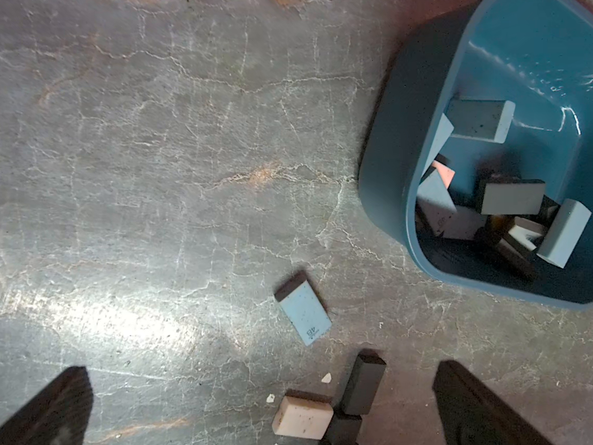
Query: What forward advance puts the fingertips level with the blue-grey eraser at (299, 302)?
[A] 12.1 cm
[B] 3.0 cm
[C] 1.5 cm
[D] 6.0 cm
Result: [A]
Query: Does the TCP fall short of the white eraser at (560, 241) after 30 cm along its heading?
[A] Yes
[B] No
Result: [B]
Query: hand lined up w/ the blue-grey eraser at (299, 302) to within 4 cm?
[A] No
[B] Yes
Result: [A]
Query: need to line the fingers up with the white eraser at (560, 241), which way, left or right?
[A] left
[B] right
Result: [B]
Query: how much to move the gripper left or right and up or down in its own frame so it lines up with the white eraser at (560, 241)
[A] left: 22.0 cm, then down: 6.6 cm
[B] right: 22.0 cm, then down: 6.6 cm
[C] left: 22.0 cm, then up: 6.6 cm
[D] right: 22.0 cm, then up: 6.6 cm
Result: [B]
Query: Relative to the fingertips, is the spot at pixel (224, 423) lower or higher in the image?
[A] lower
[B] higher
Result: [A]
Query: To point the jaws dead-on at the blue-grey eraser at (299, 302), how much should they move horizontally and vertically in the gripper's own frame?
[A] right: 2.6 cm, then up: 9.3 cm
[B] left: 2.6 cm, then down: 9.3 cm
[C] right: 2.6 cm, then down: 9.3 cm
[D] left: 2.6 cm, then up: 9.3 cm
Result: [C]
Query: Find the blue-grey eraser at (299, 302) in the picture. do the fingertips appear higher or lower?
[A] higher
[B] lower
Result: [B]
